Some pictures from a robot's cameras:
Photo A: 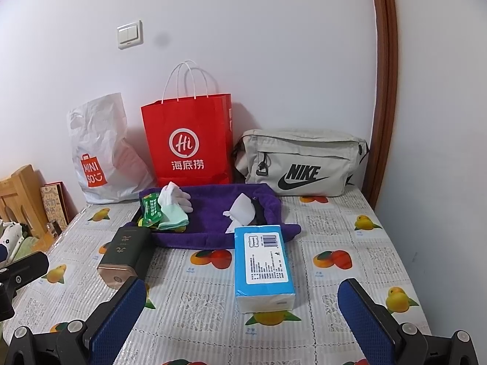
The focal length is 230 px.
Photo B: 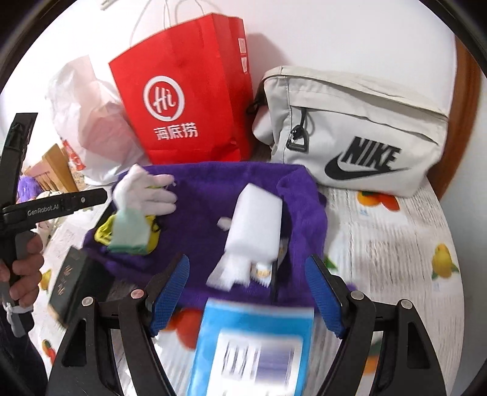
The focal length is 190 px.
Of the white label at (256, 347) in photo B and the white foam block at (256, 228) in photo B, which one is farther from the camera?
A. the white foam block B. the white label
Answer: A.
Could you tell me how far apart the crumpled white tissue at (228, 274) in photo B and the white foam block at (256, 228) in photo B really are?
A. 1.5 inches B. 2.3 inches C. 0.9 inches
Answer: B.
